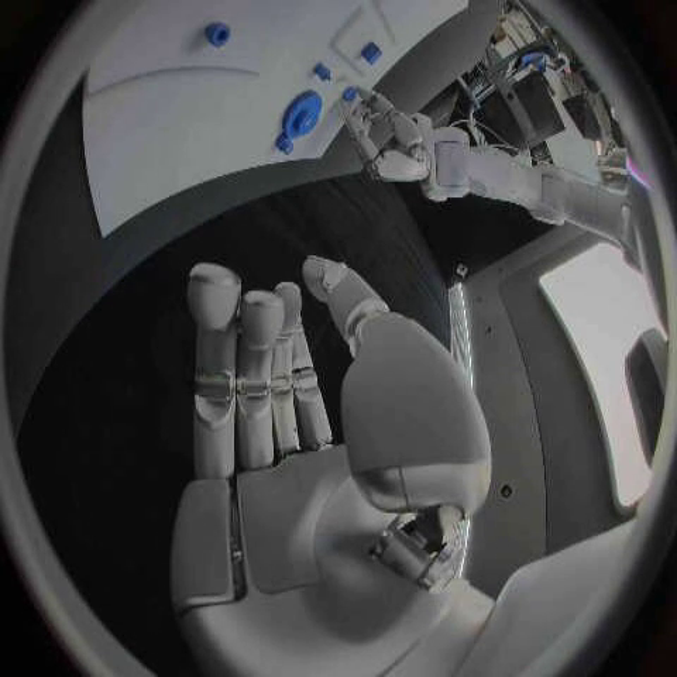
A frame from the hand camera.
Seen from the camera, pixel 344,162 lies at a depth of 468 millimetres.
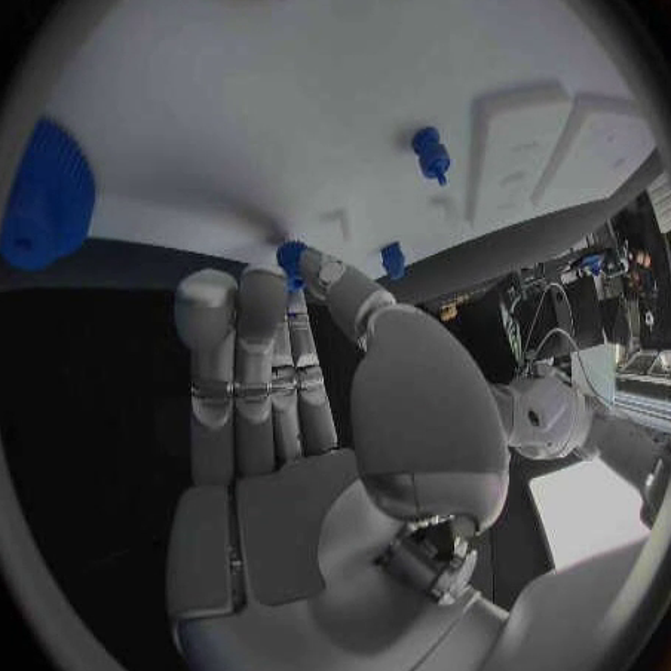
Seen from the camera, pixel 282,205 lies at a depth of 99 millimetres.
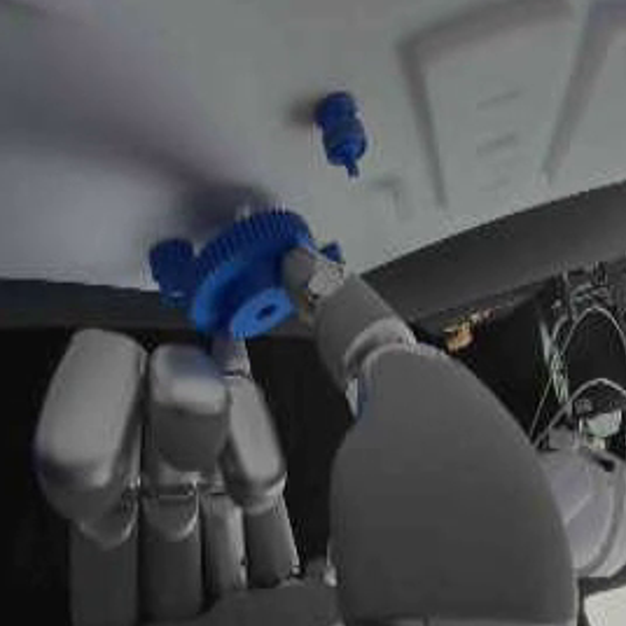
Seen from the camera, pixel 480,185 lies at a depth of 158 millimetres.
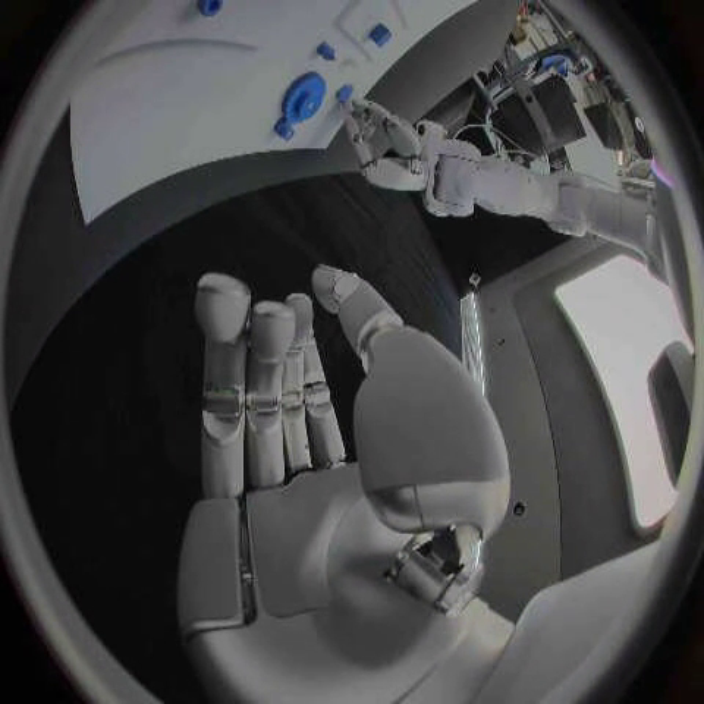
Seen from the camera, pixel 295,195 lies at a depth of 862 millimetres.
